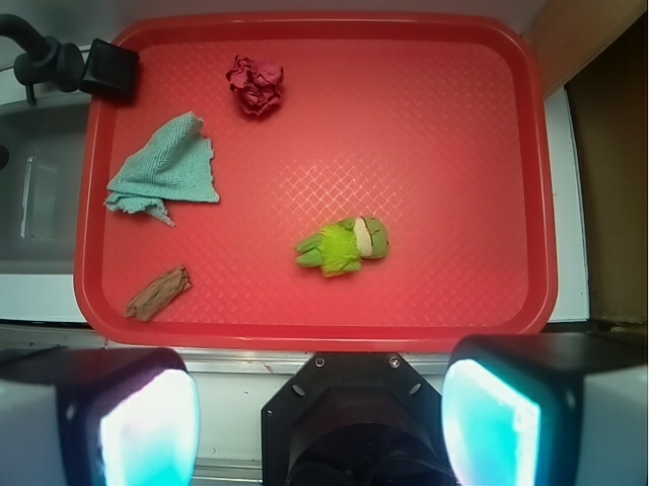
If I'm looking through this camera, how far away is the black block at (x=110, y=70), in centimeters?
28.9 centimeters
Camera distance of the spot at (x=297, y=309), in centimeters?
29.4 centimeters
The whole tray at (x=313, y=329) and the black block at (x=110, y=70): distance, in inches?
11.7 inches
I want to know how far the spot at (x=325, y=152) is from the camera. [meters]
0.306 meters
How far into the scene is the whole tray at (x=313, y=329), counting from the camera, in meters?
0.288 meters
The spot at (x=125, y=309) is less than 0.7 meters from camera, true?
yes
